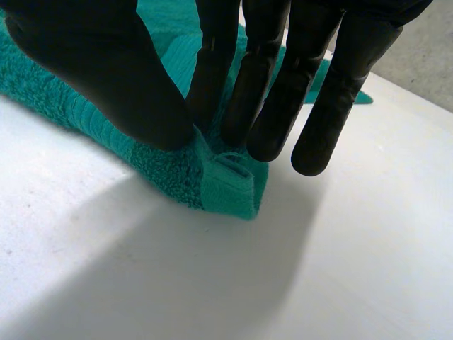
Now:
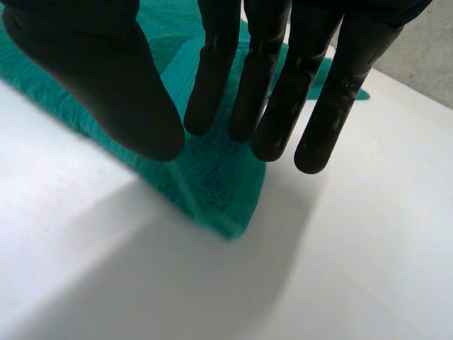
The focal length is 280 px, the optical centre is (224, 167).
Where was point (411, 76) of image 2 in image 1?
[412, 80]
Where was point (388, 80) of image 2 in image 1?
[389, 85]
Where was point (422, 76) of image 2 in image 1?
[424, 80]
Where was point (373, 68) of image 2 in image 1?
[373, 72]
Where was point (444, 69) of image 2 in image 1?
[446, 73]
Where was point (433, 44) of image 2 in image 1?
[434, 49]
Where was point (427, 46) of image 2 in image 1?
[428, 50]
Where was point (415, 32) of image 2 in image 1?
[415, 37]
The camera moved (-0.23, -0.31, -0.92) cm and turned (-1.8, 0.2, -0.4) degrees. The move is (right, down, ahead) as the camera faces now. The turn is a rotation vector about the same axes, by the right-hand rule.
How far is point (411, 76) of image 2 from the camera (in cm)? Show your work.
Match in image 1: (412, 80)
Lens distortion: small
Corrected for the turn = (412, 80) rotated by (1.8, -0.2, 0.4) degrees = (413, 72)
Parallax in y = 72 - 76 = -4 px, too small to triangulate
Depth ≈ 53.7 cm
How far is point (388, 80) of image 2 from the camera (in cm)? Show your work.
Match in image 1: (389, 85)
Lens distortion: small
Corrected for the turn = (389, 85) rotated by (1.8, -0.2, 0.4) degrees = (390, 77)
Parallax in y = 77 - 80 = -3 px, too small to triangulate
Depth ≈ 51.7 cm
